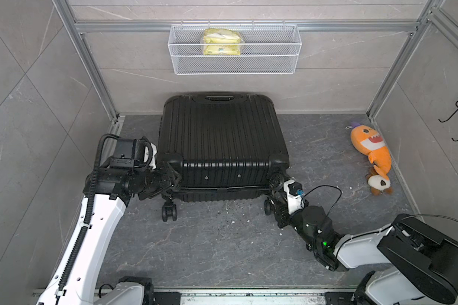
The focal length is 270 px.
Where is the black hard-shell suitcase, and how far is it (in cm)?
(220, 153), 78.6 cm
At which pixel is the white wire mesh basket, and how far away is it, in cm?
(208, 49), 88.2 cm
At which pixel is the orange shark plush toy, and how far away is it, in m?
(367, 141), 1.033 m
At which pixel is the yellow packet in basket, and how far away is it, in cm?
(217, 41), 89.5 cm
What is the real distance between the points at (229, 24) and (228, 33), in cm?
3.6
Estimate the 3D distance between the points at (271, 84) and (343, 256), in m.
0.73
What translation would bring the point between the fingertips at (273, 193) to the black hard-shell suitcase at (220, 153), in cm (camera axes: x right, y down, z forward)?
-16.9, -13.5, -8.6
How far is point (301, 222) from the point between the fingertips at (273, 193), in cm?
14.4
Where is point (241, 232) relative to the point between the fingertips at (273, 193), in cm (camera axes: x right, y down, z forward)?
-10.3, 13.3, 1.7
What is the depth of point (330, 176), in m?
1.03
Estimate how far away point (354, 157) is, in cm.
108.7
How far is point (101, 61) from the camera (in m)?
1.07
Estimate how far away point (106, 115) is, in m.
1.23
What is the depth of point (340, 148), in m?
1.11
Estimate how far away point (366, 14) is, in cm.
92.1
